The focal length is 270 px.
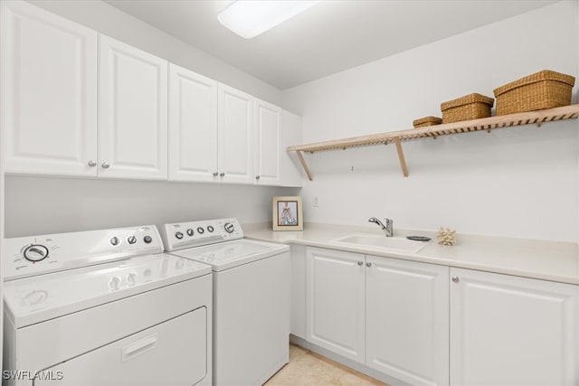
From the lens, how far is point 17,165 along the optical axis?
3.82 feet

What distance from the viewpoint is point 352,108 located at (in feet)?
8.56

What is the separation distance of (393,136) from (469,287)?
1142 millimetres

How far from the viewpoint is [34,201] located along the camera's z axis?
145 cm

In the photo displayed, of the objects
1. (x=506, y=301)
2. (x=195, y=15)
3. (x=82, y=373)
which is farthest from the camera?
(x=195, y=15)

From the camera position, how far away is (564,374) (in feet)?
4.08

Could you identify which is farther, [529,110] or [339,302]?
[339,302]

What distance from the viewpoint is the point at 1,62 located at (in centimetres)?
90

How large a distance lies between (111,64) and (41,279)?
1126mm

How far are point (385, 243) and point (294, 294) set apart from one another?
869 mm

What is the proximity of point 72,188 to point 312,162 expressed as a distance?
203 cm

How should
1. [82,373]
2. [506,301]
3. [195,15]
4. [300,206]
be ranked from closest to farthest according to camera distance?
[82,373]
[506,301]
[195,15]
[300,206]

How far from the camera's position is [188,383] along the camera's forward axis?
133cm

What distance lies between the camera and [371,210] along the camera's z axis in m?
2.46

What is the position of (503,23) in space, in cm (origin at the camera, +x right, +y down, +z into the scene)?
(149, -118, 188)

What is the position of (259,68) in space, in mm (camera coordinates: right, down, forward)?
(-292, -1202, 2596)

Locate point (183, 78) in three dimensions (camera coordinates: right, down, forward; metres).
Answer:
(-0.71, -0.77, 1.80)

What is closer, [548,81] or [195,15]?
[548,81]

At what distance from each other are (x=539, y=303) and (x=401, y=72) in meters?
1.89

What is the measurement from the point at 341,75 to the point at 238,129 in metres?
1.24

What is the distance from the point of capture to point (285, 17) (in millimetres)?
1522

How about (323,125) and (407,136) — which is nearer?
(407,136)

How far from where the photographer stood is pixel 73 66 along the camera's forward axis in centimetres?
132
